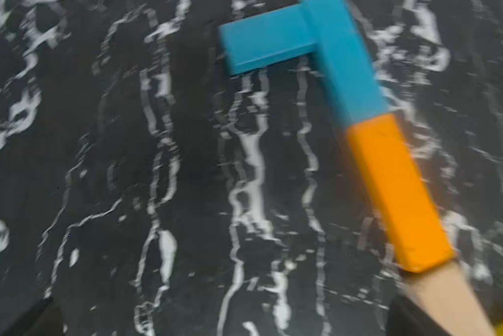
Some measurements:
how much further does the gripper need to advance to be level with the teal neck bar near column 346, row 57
150 mm

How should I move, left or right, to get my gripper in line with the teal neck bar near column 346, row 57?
Right

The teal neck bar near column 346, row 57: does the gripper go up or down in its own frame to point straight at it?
Up

